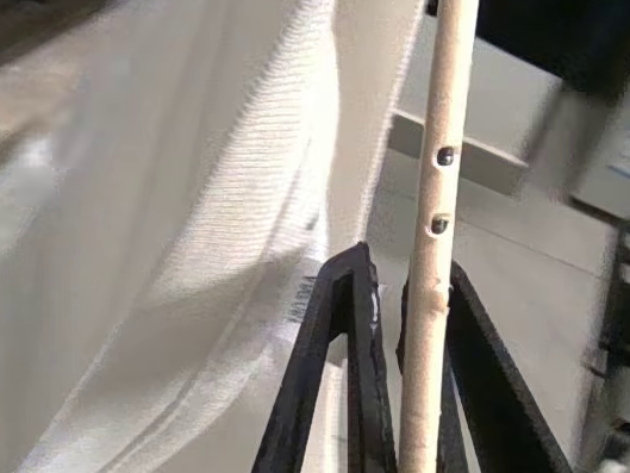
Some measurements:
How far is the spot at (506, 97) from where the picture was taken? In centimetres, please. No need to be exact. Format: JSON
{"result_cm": 147}
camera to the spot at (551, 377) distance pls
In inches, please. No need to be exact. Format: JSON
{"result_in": 46}
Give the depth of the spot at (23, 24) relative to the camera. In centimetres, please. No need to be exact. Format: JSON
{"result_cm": 99}
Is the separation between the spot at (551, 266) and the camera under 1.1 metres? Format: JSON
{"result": false}
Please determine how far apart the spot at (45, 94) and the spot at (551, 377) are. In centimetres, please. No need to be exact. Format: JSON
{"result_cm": 83}
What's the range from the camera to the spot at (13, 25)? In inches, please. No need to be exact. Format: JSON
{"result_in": 38}
